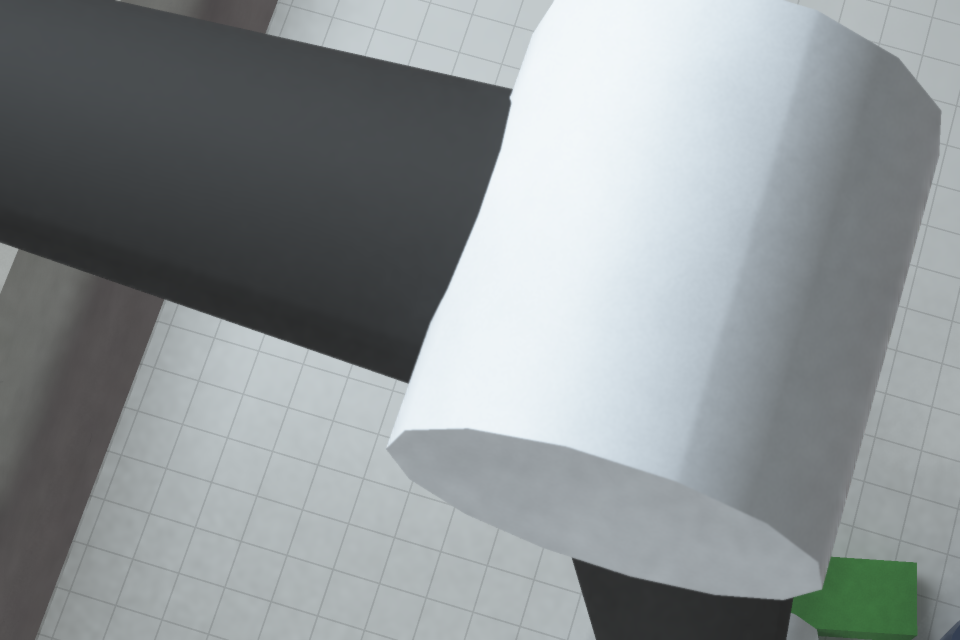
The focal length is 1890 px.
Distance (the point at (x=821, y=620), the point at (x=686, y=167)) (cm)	70
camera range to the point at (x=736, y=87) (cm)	37
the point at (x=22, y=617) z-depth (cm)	117
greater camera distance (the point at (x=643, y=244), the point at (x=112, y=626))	point at (x=112, y=626)
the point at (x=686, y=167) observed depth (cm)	37
